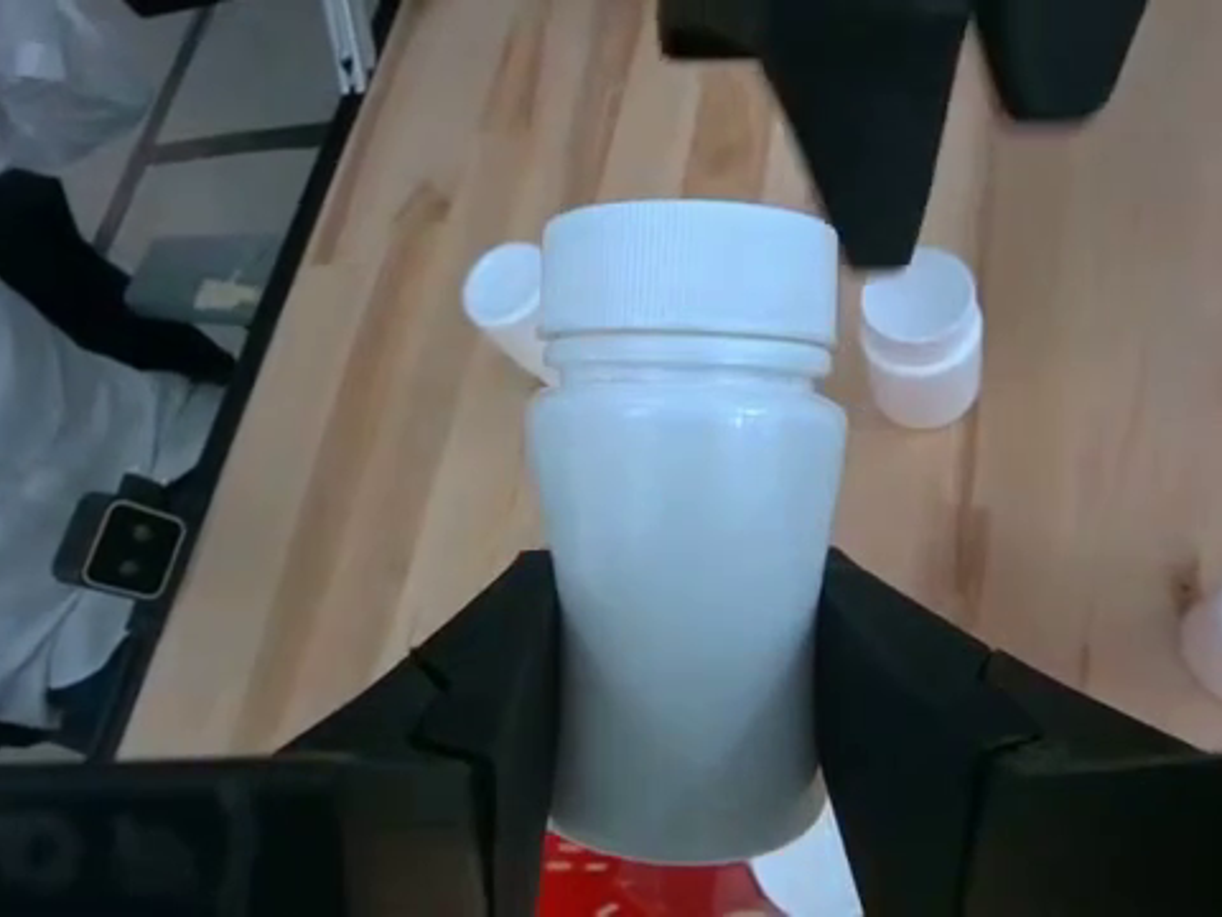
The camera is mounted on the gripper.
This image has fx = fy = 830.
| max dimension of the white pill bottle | 6.9 cm |
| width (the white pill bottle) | 3.2 cm |
